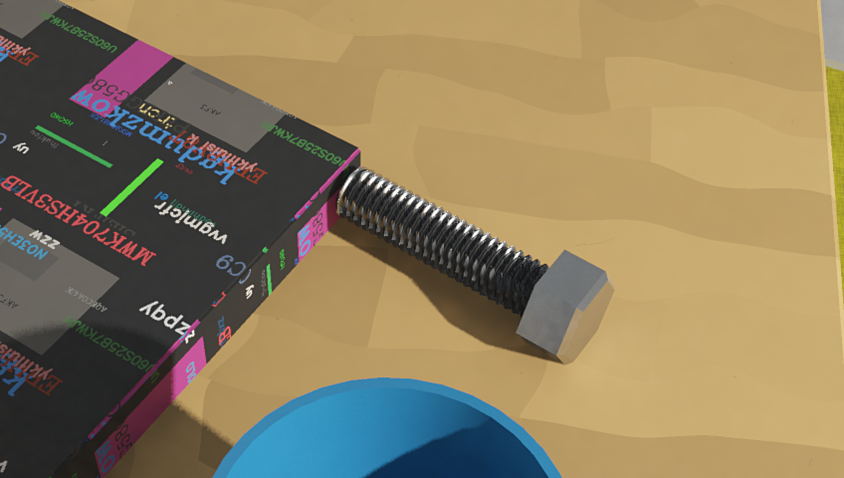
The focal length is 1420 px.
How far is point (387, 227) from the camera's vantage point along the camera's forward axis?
47.8 centimetres

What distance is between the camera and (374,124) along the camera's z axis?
53.5 cm

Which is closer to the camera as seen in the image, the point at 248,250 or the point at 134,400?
the point at 134,400

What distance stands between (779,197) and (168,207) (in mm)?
219

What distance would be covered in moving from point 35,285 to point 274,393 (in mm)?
83

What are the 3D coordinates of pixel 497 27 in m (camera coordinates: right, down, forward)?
(0.030, -0.085, 0.572)

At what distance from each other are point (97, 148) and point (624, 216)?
18.7 centimetres

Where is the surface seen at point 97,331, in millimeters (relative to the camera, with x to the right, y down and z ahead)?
(-100, 28, 439)

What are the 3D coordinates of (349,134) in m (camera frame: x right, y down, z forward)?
(-0.027, -0.039, 0.531)

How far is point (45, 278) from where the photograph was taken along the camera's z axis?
0.452m

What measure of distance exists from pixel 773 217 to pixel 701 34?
3.88 inches

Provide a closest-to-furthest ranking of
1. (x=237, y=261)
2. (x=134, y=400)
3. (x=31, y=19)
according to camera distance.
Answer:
(x=134, y=400), (x=237, y=261), (x=31, y=19)

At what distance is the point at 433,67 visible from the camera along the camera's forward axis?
556 millimetres

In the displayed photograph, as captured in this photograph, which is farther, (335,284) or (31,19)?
(31,19)

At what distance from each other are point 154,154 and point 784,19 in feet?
0.869

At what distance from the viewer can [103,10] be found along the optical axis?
0.571 meters

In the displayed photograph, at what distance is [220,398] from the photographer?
453mm

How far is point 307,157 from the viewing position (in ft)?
1.607

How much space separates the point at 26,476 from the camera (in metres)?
0.406

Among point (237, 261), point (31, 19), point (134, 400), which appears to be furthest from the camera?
point (31, 19)

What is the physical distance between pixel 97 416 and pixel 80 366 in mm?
19

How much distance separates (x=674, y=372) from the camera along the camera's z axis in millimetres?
466

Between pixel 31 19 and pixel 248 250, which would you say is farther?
pixel 31 19
